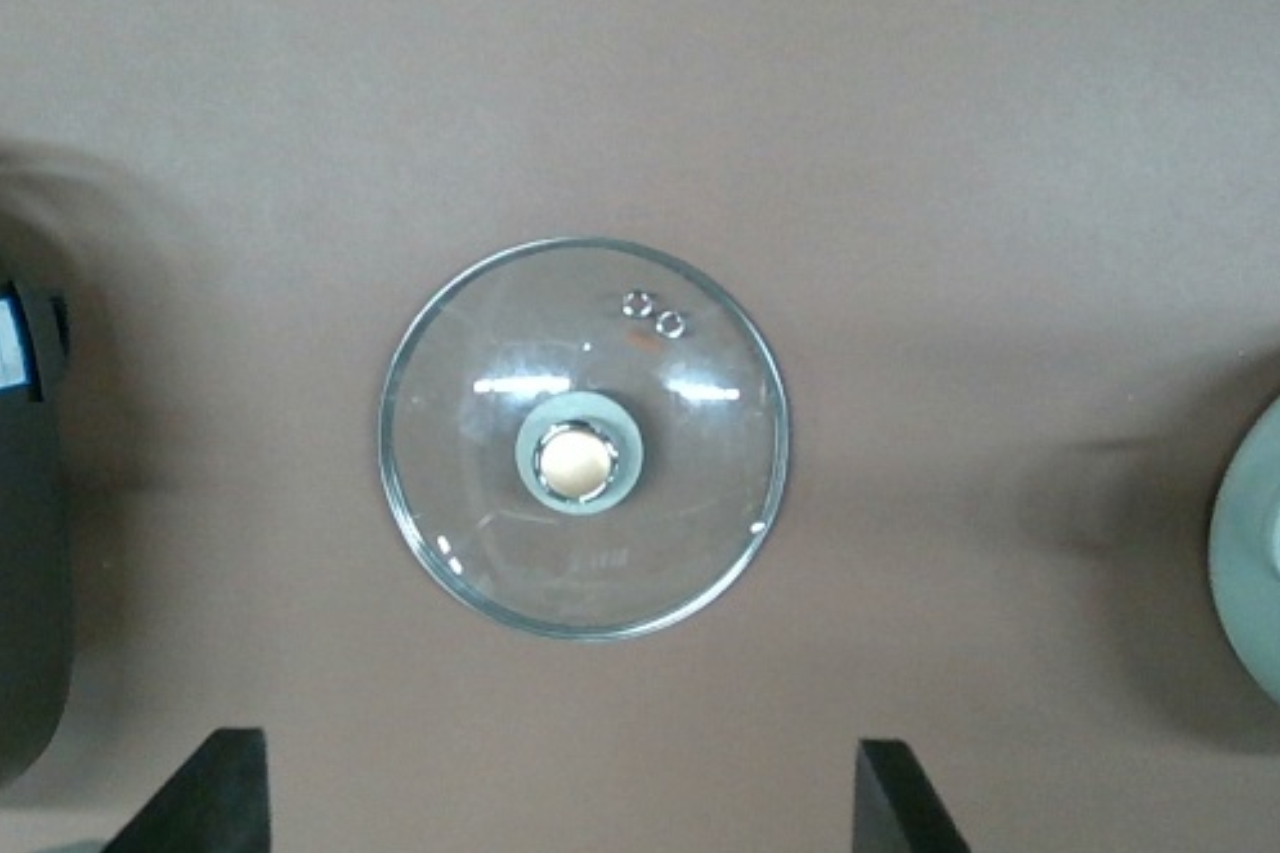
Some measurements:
**Question:** I'm about to grab the lid. How wide is it? A rough figure will do.
**Answer:** 0.24 m

